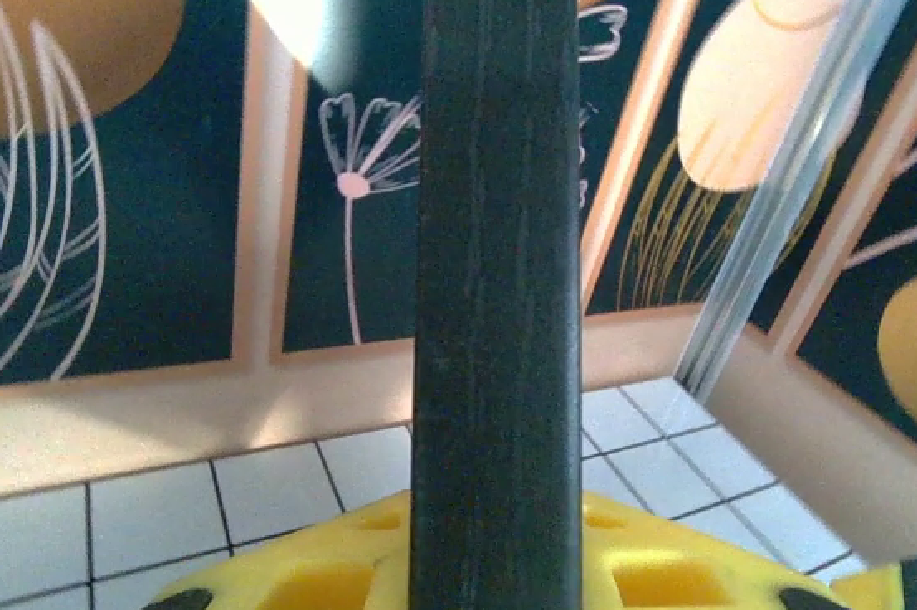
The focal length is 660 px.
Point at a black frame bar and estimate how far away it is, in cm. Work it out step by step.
Pixel: (493, 600)
Endpoints: (418, 276), (577, 276)
Span in the image = 577 - 418 = 159 px
True span ≈ 1.5 cm
Depth = focal length × true span / span in the image = 660 × 1.5 / 159 = 6.2 cm
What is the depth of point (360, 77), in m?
0.489
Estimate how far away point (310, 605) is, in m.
0.072
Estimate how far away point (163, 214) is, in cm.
47.3
